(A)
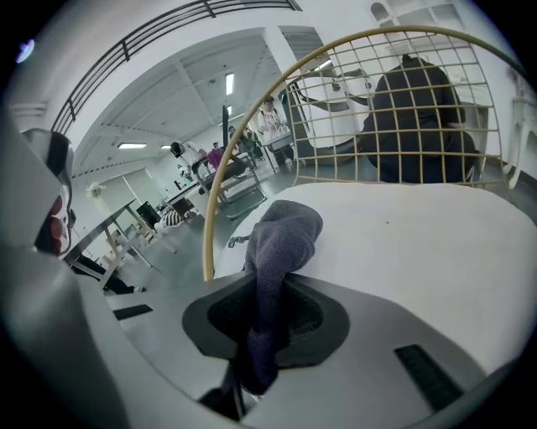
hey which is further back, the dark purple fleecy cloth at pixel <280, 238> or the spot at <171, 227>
the spot at <171, 227>

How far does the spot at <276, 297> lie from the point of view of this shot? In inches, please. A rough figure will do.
roughly 3 inches

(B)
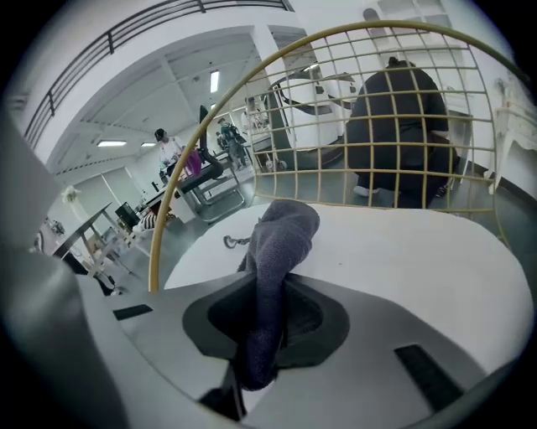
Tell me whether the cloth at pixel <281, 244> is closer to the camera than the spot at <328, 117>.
yes

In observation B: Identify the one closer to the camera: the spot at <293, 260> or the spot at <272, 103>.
the spot at <293, 260>

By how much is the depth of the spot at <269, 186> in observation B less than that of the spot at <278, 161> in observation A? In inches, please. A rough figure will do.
28 inches

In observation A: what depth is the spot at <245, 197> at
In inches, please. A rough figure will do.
roughly 63 inches

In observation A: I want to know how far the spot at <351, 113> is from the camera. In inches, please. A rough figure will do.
roughly 43 inches

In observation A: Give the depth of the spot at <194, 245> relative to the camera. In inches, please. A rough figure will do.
roughly 48 inches

